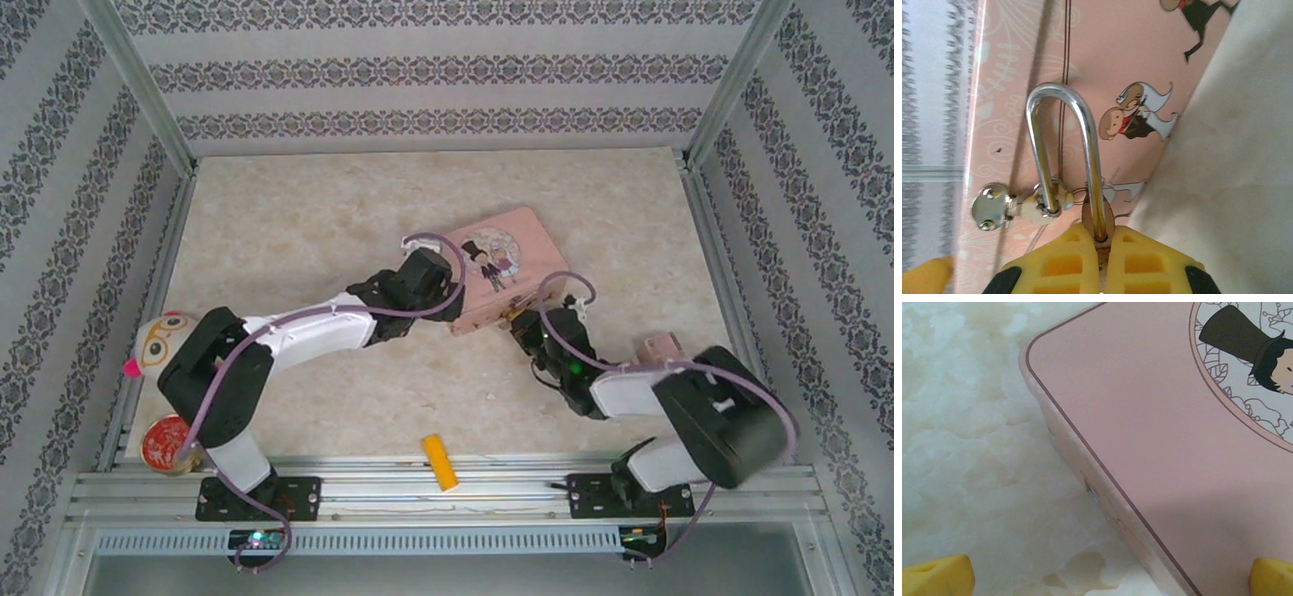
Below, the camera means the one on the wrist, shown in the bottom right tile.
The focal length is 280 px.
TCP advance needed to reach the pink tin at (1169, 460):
36 mm
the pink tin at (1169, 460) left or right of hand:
right
